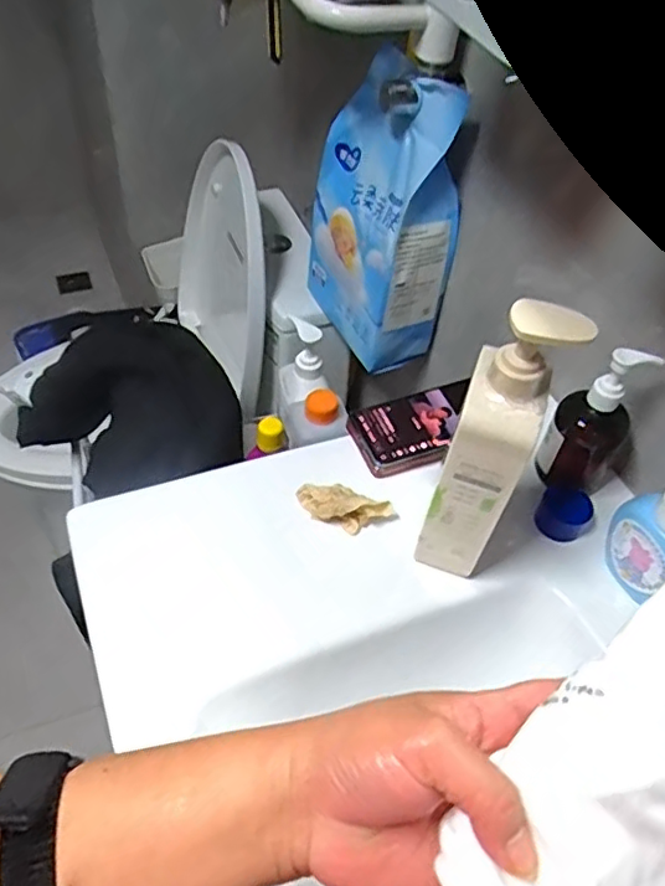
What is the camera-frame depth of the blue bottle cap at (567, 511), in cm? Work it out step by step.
Opposite edges: (534, 516), (594, 516)
Actual size across the view ≈ 5.6 cm
Size in the image = 594 - 534 = 60 px
Focal length ≈ 700 px
Distance = focal length · actual size / size in the image = 700 · 5.6 / 60 = 65.3 cm
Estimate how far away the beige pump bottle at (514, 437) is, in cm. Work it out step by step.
Opposite edges: (558, 305), (424, 565)
Actual size across the view ≈ 22.1 cm
Size in the image = √((558 - 424)² + (565 - 305)²) = 292 px
Distance = focal length · actual size / size in the image = 700 · 22.1 / 292 = 53.0 cm
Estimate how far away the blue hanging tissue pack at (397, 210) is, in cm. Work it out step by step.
Opposite edges: (407, 59), (364, 368)
Actual size across the view ≈ 40.4 cm
Size in the image = √((407 - 364)² + (368 - 59)²) = 312 px
Distance = focal length · actual size / size in the image = 700 · 40.4 / 312 = 90.6 cm
